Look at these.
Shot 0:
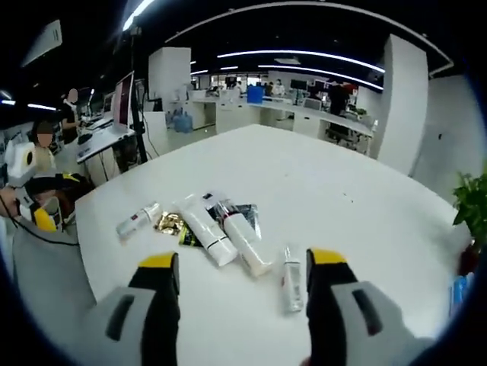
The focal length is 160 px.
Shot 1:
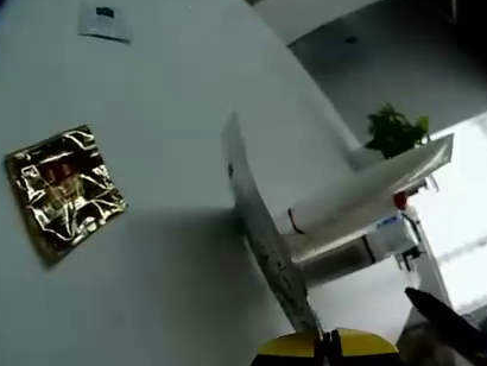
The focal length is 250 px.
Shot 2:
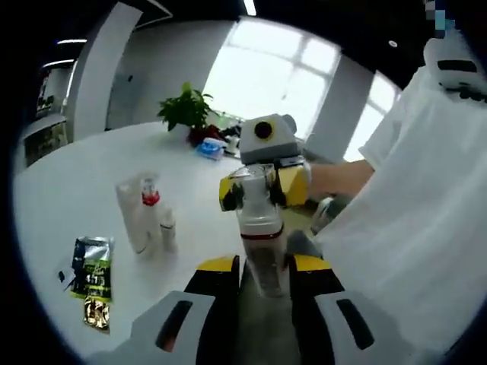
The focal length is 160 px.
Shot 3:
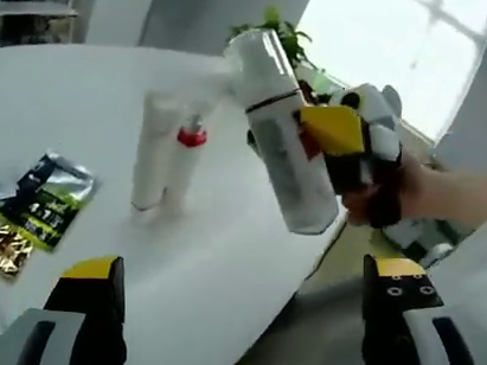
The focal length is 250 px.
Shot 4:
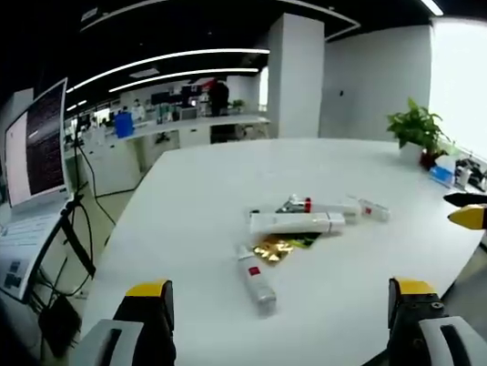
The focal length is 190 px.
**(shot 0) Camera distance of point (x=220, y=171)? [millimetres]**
~513 millimetres

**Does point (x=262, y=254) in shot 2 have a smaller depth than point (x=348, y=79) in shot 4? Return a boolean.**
true

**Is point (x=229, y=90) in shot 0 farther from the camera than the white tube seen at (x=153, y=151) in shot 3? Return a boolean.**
true

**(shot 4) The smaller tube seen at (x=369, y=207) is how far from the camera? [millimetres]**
~378 millimetres

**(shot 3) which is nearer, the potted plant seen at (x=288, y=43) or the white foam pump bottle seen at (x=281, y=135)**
the white foam pump bottle

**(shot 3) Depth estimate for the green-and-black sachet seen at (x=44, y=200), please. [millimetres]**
~259 millimetres

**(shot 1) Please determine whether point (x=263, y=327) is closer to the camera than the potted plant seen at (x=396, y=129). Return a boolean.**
true

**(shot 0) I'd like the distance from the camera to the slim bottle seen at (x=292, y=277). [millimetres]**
~198 millimetres

